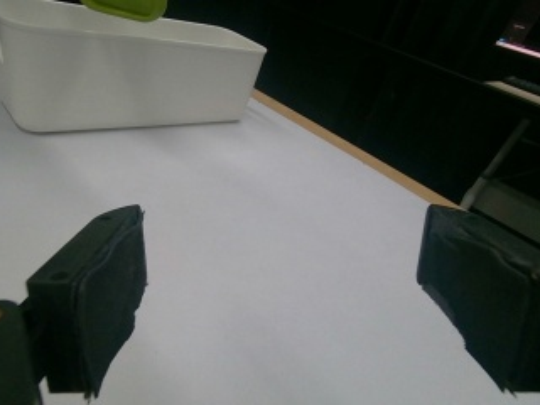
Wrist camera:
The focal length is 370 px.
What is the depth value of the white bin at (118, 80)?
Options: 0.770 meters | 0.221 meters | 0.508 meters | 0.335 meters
0.335 meters

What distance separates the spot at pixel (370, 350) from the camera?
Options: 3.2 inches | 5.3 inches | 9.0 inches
9.0 inches

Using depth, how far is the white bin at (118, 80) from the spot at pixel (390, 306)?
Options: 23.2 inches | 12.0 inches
12.0 inches

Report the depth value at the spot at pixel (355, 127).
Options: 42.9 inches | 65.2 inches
65.2 inches

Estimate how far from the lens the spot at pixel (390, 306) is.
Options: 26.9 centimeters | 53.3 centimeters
26.9 centimeters

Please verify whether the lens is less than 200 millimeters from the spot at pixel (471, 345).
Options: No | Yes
Yes

